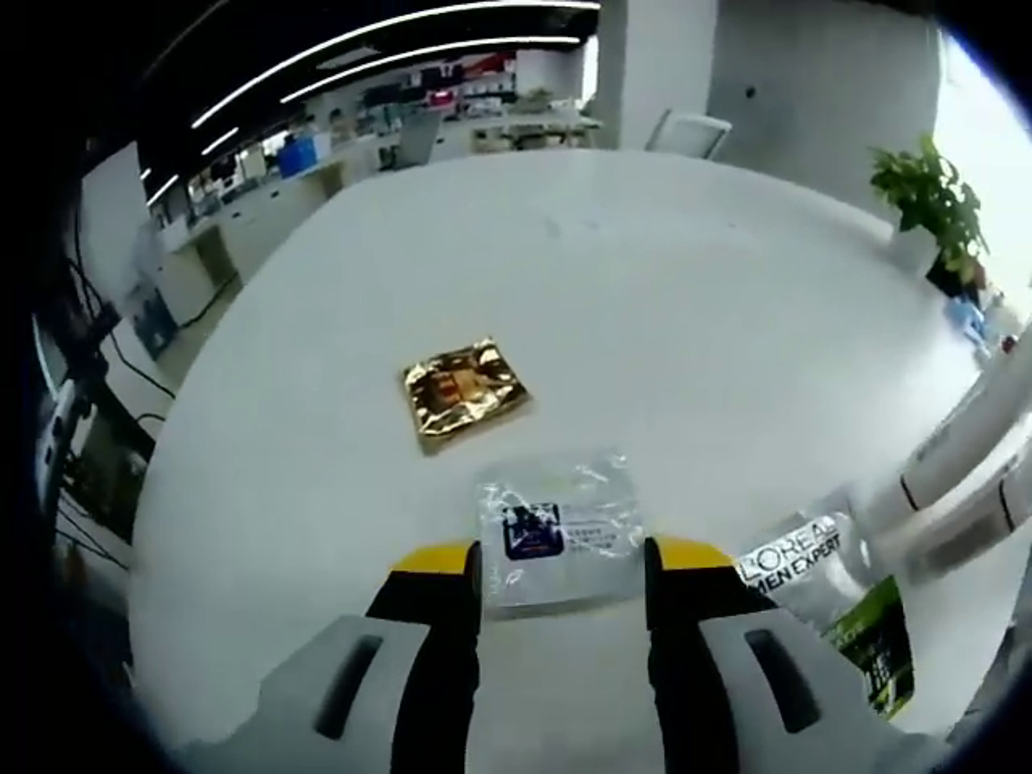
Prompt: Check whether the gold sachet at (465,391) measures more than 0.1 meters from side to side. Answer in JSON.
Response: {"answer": false}

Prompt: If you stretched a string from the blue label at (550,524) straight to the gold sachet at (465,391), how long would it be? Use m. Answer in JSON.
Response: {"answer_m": 0.089}

